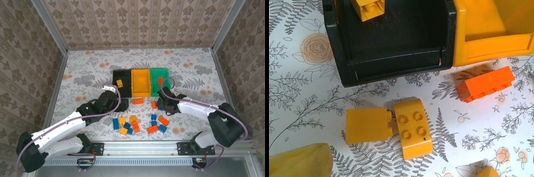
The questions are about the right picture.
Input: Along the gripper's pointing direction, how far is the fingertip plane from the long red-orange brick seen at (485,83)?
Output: 139 mm
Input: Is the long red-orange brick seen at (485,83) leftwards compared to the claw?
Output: no
